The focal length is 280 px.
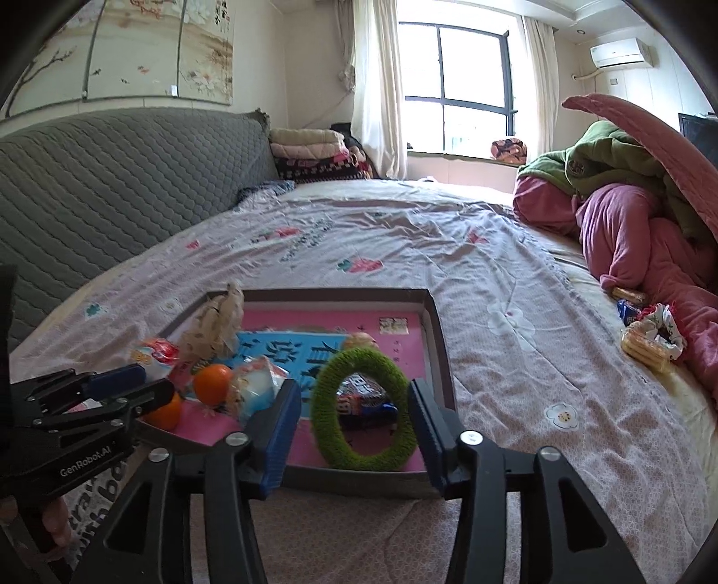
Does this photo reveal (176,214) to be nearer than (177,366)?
No

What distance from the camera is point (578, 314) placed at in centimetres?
27.6

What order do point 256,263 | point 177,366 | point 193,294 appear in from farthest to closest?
point 256,263, point 193,294, point 177,366

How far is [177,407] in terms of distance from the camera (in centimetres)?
18.6

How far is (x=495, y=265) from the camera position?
43.5cm

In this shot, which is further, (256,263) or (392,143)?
(392,143)

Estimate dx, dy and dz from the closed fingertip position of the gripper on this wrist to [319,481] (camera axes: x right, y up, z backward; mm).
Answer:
(-23, -60, -9)

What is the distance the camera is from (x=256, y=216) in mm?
800

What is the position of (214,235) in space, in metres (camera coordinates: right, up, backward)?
(-0.387, 0.216, -0.661)

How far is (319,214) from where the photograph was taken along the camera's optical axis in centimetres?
75.2

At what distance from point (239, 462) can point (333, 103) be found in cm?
297.4

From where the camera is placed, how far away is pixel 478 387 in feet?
0.719

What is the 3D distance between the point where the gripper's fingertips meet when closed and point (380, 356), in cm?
4.0

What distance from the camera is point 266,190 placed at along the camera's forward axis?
101.7 centimetres

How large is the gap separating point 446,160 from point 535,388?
2.836 meters

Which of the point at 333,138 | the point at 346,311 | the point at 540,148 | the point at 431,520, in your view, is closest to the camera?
the point at 431,520

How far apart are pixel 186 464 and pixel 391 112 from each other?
2.814 meters

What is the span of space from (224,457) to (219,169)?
1.421 metres

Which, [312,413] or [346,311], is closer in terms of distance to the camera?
[312,413]

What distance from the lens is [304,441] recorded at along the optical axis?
0.592 ft

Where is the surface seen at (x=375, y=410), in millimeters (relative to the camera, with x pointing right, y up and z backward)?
(13, -64, -177)

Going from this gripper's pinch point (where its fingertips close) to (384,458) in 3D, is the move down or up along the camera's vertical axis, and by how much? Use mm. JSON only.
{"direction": "down", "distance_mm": 47}

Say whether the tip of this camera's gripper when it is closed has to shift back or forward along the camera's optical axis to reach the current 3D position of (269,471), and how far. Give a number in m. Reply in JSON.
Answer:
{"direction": "back", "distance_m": 0.060}

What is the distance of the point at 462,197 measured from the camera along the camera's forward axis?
1.002 m

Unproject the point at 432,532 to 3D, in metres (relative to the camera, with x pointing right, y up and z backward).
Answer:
(0.045, -0.128, -0.120)

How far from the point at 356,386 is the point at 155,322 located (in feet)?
1.078

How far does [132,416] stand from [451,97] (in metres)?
3.823
